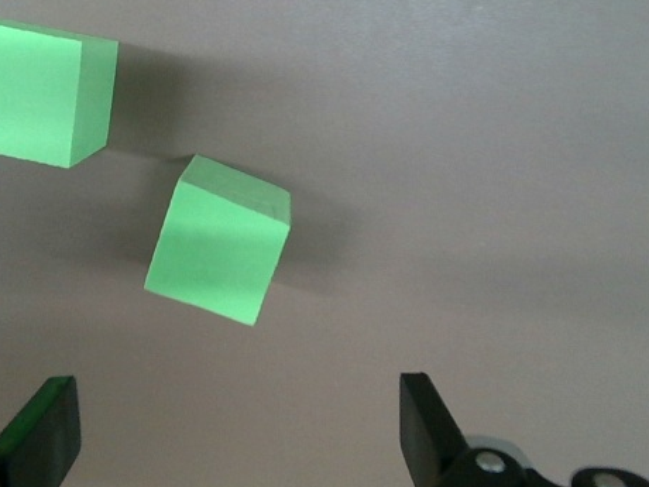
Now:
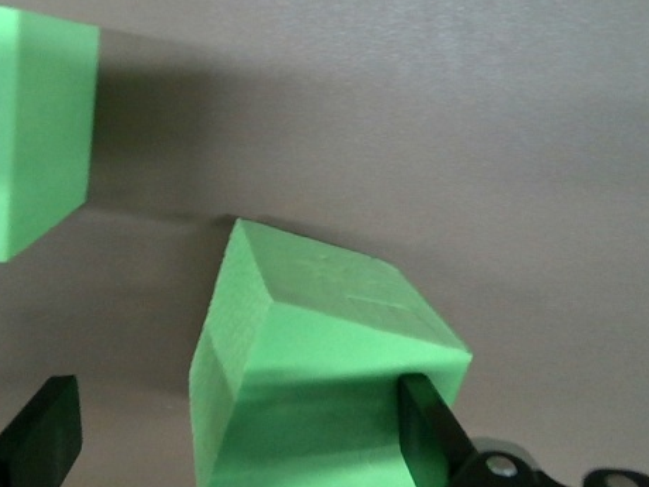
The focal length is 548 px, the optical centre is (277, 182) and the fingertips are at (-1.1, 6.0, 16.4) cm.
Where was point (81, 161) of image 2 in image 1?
[105, 119]
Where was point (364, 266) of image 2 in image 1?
[263, 186]
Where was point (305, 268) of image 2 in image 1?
[217, 178]
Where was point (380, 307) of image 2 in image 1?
[251, 200]
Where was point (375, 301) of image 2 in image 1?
[251, 198]
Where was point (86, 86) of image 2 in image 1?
[110, 77]
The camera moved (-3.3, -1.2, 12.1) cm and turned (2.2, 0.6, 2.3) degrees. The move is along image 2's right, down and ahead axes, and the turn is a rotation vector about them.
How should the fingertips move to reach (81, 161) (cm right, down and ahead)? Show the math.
Match in image 1: (105, 119)
Lens distortion: small, but the parallax is too slight for a reliable depth
Depth: about 18.0 cm
Right of the camera = (x - centre x) * depth / focal length = (81 - 277) * 18.0 / 548 = -6.4 cm
Down from the camera = (y - centre y) * depth / focal length = (161 - 182) * 18.0 / 548 = -0.7 cm
From the fingertips = (right, down, depth) - fingertips = (-6.4, -0.7, 18.0) - (-1.1, 6.0, 16.4) = (-5.3, -6.7, 1.6) cm
Between the fingers? no
